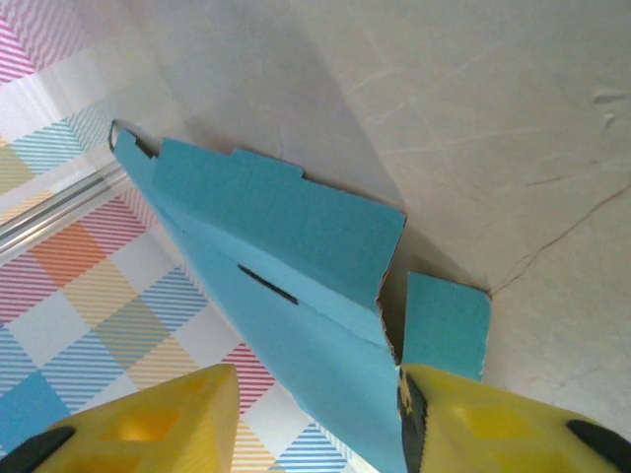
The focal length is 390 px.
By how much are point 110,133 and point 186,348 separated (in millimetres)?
406

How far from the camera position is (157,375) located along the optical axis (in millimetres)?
612

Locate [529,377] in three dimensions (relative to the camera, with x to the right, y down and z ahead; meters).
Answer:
(0.063, 0.040, 0.111)

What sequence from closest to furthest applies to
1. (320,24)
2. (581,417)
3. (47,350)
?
(581,417)
(320,24)
(47,350)

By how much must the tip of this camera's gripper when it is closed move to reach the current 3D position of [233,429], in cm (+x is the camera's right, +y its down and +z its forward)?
(-2.0, 1.0, -0.3)

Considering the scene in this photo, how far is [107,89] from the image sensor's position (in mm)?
260

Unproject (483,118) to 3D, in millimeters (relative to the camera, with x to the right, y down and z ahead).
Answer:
(32, -22, 72)

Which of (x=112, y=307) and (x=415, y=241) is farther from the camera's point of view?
(x=112, y=307)

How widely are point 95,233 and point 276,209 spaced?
0.644 metres

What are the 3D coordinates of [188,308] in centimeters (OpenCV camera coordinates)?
(-20.8, 12.1, 65.7)

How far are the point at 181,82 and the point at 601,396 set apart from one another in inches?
7.00

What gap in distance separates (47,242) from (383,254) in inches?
27.89

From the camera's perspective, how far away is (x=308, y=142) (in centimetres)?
12.1

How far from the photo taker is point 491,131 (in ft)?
0.237

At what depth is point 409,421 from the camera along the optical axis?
8.3 centimetres

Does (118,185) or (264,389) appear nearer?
(118,185)

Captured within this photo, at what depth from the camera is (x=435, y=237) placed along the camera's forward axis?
10.4 centimetres

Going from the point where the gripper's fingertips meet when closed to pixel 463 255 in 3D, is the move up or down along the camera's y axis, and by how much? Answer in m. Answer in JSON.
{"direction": "up", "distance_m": 0.030}

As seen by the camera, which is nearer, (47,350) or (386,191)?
(386,191)

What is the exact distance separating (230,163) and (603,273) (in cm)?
12.5

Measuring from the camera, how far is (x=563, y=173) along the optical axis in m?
0.067

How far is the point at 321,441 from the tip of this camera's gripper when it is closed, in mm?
612

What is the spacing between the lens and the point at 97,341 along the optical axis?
612 millimetres

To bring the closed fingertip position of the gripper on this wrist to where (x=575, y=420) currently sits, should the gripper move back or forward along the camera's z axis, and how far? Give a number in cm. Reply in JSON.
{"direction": "back", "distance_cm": 2.9}

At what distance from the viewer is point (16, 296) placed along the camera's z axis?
2.000 feet

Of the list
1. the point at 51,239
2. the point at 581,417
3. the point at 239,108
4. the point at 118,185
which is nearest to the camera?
the point at 581,417

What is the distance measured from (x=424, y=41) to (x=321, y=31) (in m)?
0.027
